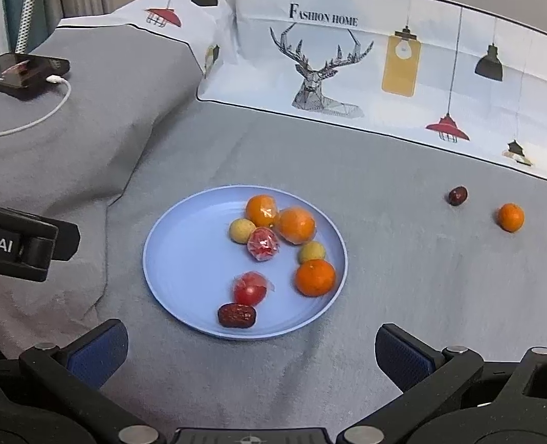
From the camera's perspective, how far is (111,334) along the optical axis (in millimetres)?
114

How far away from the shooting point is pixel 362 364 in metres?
0.31

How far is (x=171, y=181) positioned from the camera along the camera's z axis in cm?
48.4

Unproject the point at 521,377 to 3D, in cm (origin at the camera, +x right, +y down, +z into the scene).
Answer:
(5.8, 3.5, 7.0)

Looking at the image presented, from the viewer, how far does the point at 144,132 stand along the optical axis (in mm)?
458

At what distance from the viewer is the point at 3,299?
0.833ft

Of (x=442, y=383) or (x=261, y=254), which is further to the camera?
(x=261, y=254)

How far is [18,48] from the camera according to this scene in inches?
25.06

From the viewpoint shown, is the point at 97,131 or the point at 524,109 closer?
the point at 97,131

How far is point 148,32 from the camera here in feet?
1.69

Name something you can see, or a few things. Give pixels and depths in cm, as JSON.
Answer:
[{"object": "loose orange", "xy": [510, 217], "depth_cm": 43.0}, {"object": "phone", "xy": [18, 74], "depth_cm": 35.4}, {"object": "grey bedspread", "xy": [435, 302], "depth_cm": 36.2}, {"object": "dark date", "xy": [456, 195], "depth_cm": 46.6}, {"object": "blue plate", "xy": [179, 261], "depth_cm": 38.0}]

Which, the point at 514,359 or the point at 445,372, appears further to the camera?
the point at 514,359

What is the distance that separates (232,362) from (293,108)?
1.517 feet

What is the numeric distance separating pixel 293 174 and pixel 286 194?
0.08m

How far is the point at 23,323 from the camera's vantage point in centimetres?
26.1

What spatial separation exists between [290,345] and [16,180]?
296 mm

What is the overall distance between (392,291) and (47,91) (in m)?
0.43

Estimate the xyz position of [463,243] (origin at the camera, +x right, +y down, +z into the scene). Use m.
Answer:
(0.231, 0.024, 0.423)
